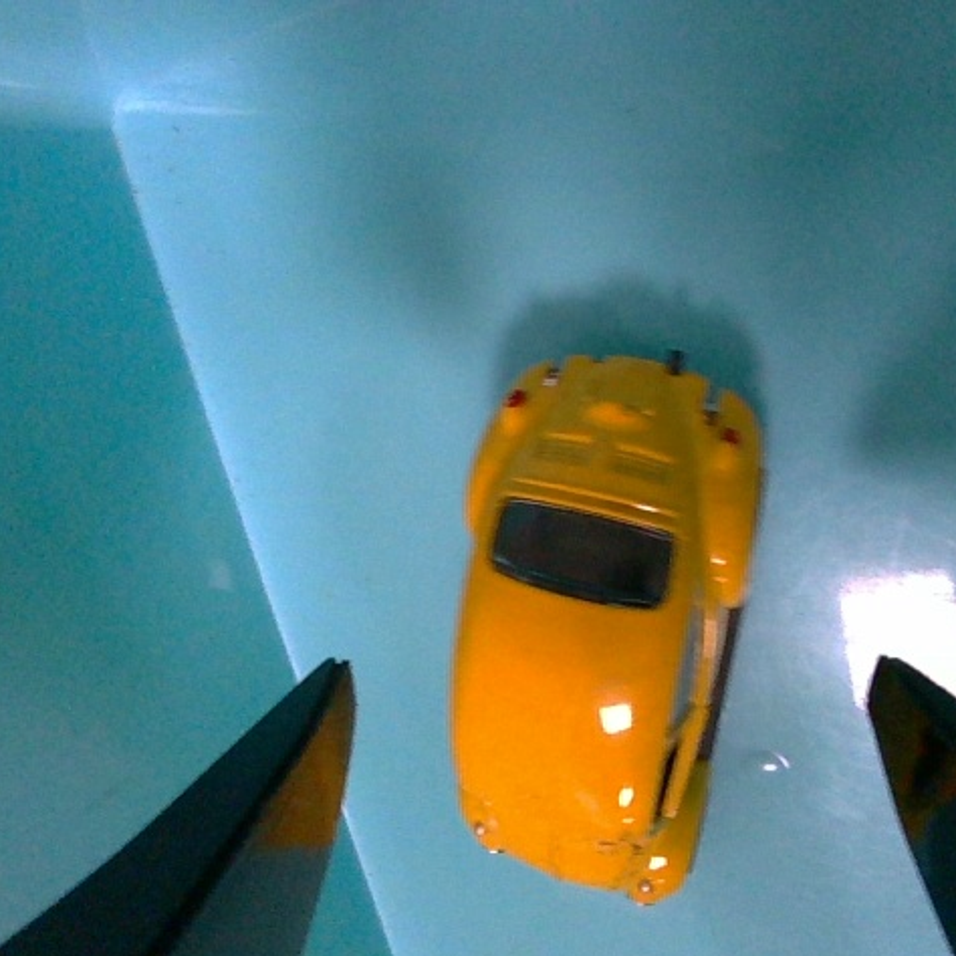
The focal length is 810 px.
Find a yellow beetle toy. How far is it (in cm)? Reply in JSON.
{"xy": [604, 616], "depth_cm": 11.3}
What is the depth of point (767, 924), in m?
0.167
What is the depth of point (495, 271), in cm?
14.5
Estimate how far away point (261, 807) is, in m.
0.073
